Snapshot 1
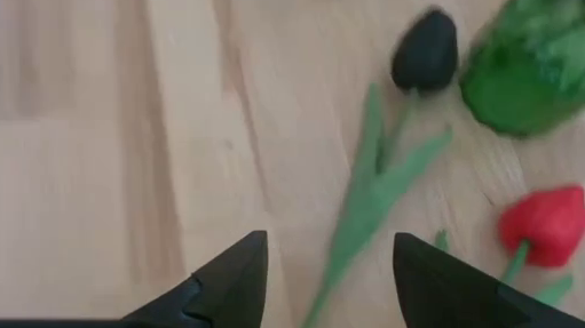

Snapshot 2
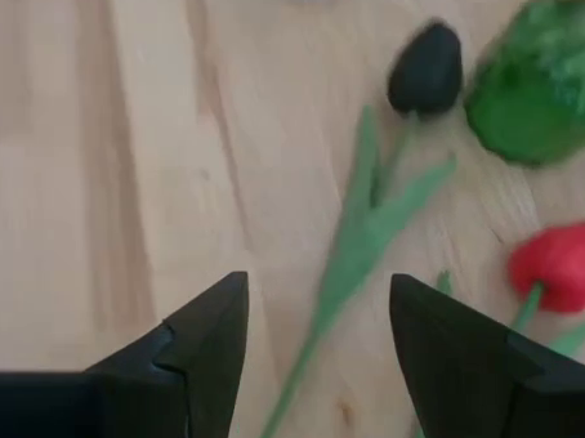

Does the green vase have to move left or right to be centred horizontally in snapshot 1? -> Left.
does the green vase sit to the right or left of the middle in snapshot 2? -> Right.
